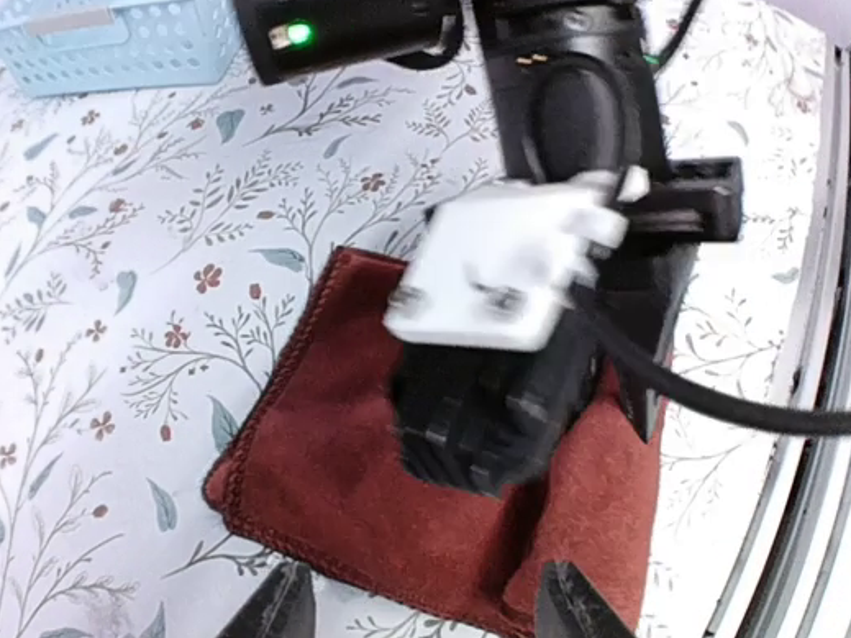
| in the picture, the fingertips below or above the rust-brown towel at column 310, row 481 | below |
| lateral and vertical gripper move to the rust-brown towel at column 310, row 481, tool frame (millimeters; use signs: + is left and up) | (+46, -67) |
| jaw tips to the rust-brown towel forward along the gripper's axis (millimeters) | 99 |
